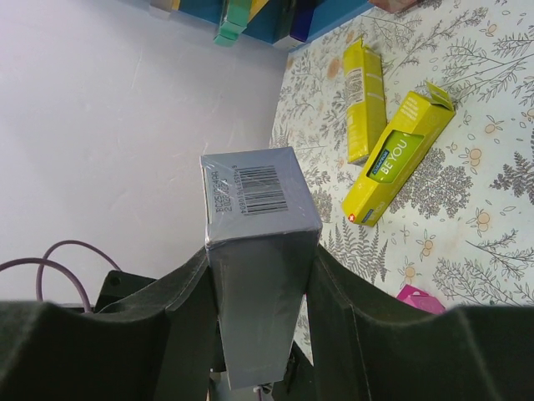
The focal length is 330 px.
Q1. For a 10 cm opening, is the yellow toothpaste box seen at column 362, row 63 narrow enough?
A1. Yes

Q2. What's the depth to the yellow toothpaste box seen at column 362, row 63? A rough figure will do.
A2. 0.43 m

